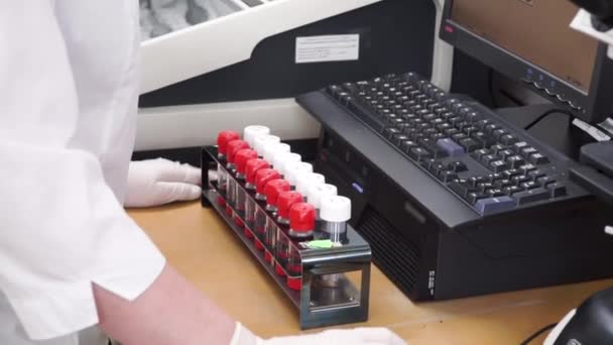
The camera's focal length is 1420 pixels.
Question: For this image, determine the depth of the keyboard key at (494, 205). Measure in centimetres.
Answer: roughly 163.4 centimetres

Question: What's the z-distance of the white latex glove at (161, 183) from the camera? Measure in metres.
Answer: roughly 1.919 metres

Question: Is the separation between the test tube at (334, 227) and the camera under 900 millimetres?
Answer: no

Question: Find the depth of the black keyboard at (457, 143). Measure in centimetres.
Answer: roughly 179.5 centimetres

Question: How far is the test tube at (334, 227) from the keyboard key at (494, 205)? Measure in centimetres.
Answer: roughly 19.0 centimetres

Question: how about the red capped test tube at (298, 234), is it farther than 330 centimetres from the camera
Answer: no

